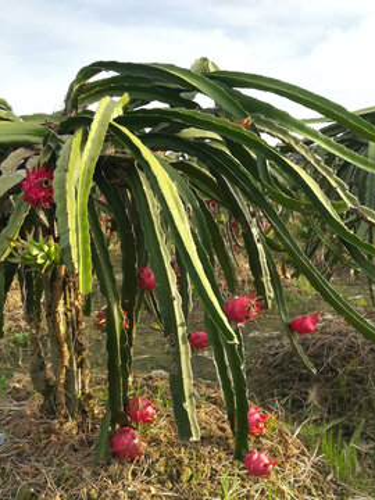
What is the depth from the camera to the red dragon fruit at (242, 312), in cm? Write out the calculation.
Edge pixels: (223, 309), (260, 309)
True size across the line of sight ≈ 10.8 cm
Apparent size = 260 − 223 = 37 px
Focal length ≈ 550 px
Depth = focal length × true size ÷ apparent size = 550 × 10.8 ÷ 37 = 160.5 cm
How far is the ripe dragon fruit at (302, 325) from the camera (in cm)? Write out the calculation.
Edge pixels: (289, 327), (319, 319)
True size across the line of sight ≈ 9.7 cm
Apparent size = √((319 − 289)² + (327 − 319)²) = 31 px
Depth = focal length × true size ÷ apparent size = 550 × 9.7 ÷ 31 = 172.1 cm
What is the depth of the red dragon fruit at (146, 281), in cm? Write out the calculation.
Edge pixels: (147, 267), (147, 291)
True size across the line of sight ≈ 7.3 cm
Apparent size = 291 − 267 = 24 px
Depth = focal length × true size ÷ apparent size = 550 × 7.3 ÷ 24 = 167.3 cm
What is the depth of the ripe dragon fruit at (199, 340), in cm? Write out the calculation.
Edge pixels: (188, 340), (208, 340)
True size across the line of sight ≈ 6.4 cm
Apparent size = 208 − 188 = 20 px
Depth = focal length × true size ÷ apparent size = 550 × 6.4 ÷ 20 = 176.0 cm
